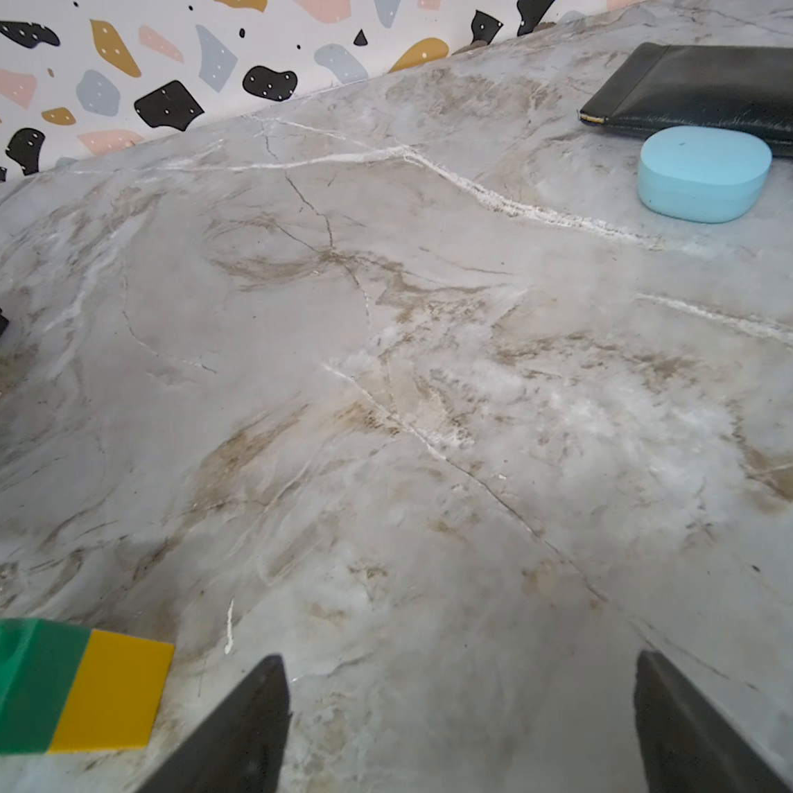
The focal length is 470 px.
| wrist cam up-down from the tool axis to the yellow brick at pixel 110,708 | 0.063 meters down |
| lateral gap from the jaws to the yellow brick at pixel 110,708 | 0.118 meters left |
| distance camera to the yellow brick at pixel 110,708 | 0.155 meters |
